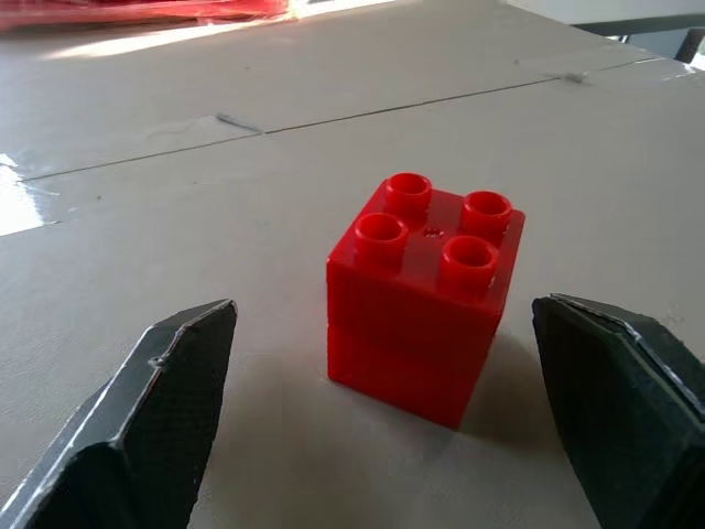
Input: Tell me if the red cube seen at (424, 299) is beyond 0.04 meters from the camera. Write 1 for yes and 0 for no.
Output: 1
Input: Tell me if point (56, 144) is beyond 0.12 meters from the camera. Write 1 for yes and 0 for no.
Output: 1
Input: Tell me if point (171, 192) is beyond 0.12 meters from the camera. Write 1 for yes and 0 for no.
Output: 1
